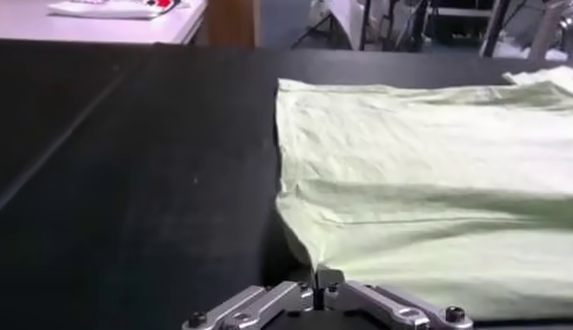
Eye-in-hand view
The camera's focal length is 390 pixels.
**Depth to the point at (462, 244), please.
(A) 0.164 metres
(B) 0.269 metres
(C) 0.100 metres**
B

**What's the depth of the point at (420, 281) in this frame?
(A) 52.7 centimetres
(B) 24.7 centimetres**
B

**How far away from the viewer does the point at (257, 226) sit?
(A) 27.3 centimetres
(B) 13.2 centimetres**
A

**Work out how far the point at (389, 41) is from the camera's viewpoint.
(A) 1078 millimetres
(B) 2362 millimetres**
B

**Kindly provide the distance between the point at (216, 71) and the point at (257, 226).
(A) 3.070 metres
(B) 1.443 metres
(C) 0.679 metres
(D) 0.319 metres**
D

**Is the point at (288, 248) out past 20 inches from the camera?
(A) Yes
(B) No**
B

